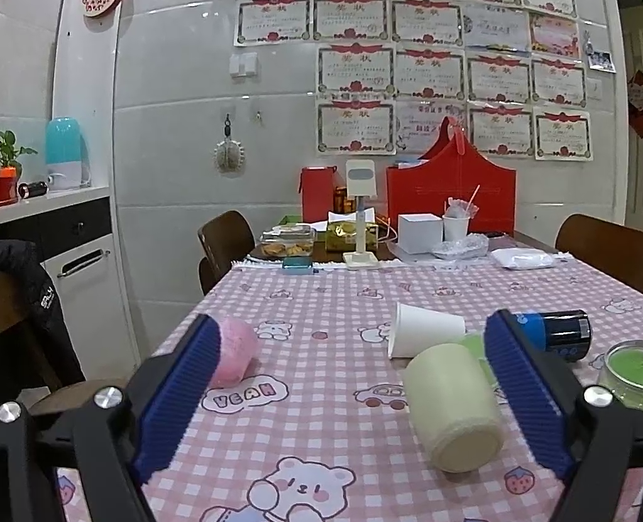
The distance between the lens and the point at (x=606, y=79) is 115.1cm.
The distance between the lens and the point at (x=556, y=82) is 118.0cm.
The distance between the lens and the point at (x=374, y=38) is 119.2cm.
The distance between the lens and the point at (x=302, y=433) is 34.4cm.
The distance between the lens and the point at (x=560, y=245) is 103.7cm.
